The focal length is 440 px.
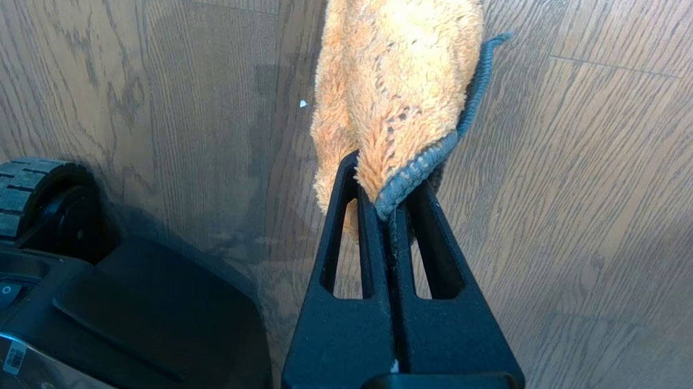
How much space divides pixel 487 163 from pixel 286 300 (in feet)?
1.012

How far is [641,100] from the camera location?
1.391 ft

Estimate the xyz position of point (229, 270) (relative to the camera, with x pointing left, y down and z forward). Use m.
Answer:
(0.149, 0.095, 0.561)

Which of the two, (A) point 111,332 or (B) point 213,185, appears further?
(B) point 213,185

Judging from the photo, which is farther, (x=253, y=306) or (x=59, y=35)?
(x=253, y=306)

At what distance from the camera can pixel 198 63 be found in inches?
16.82

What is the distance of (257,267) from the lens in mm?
558

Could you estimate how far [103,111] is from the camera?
461 millimetres

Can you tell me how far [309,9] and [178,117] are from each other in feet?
0.588

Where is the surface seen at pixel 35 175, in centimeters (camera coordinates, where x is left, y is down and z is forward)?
(30.1, -1.9, 41.8)

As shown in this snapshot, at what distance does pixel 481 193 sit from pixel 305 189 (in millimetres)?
195

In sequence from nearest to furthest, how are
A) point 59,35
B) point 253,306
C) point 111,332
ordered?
point 111,332 < point 59,35 < point 253,306

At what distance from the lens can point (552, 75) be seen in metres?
0.415

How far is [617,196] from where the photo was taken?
1.574 ft

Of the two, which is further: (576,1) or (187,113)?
(187,113)

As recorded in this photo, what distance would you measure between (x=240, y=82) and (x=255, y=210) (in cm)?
15.3

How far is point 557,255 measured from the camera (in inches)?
20.66

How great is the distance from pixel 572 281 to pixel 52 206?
58.9 centimetres

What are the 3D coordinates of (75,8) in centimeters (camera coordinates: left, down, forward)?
(25.9, -17.8, 40.6)

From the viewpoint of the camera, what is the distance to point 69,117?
1.531 ft

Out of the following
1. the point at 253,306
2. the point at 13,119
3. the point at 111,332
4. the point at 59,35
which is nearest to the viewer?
the point at 111,332

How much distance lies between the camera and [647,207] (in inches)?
19.12

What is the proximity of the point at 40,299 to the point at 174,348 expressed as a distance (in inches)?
4.73
